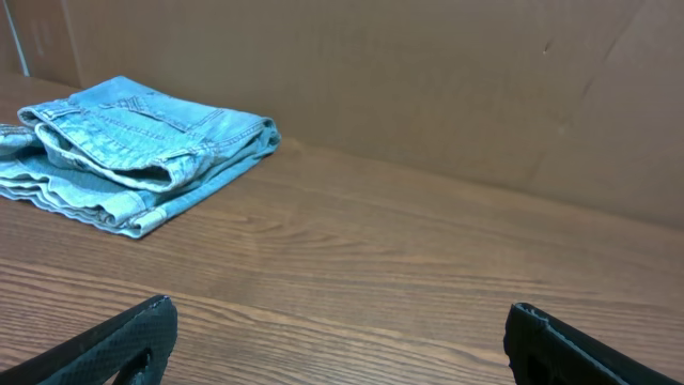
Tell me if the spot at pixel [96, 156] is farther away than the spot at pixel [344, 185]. no
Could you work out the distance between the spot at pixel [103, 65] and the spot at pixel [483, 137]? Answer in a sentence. I get 25.5 inches.
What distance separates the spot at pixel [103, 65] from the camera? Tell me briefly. Roughly 22.1 inches.
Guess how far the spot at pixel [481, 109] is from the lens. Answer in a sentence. It's 22.6 inches away.
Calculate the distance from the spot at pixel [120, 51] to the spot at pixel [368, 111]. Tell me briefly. Around 16.1 inches.
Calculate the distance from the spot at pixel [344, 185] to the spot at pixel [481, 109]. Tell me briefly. Somewhere around 10.5 inches.
